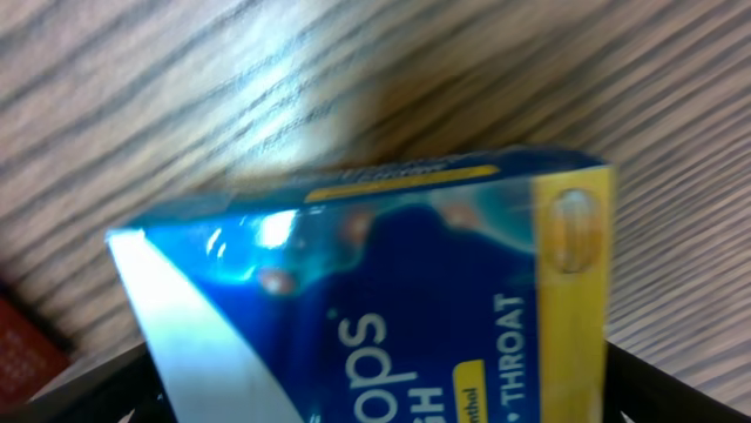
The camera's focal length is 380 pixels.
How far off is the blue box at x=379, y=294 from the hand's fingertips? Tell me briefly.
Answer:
From the end effector fingertips to the blue box at x=379, y=294 it is 3.9 cm.
